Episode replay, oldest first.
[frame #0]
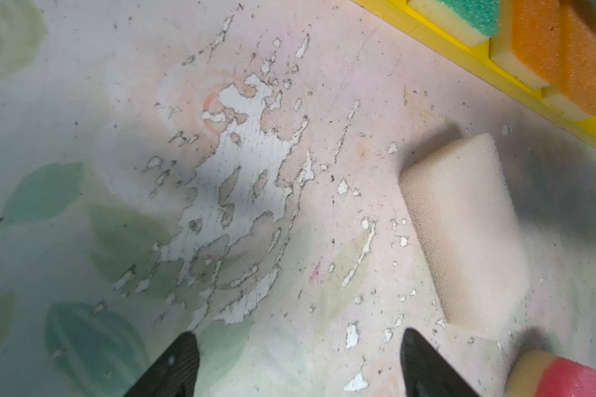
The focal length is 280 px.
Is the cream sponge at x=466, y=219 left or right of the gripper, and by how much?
10 centimeters right
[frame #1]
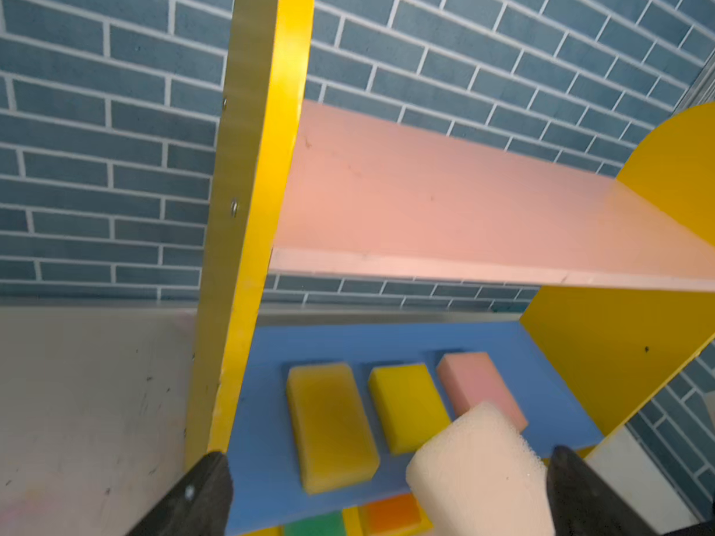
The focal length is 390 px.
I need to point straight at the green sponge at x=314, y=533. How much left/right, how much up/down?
7 centimeters left, 37 centimeters down
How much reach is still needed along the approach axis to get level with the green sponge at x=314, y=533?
19 centimeters
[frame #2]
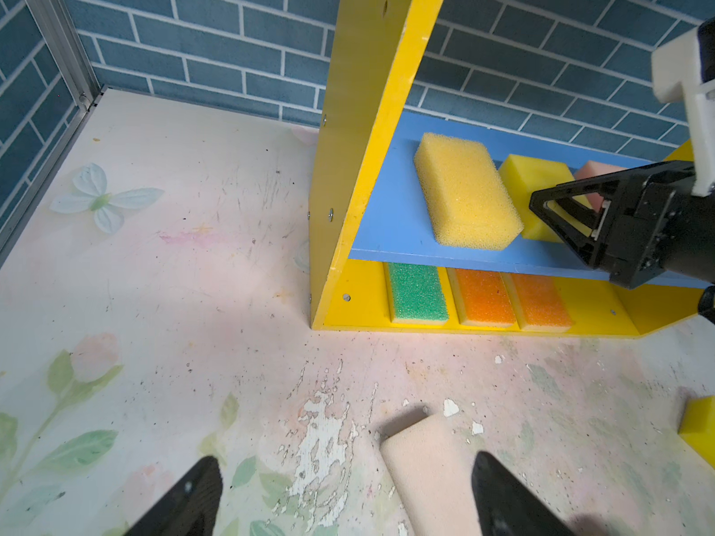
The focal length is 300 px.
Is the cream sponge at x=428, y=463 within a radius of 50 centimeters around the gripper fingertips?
Yes
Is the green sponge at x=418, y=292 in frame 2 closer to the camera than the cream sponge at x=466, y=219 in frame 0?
No
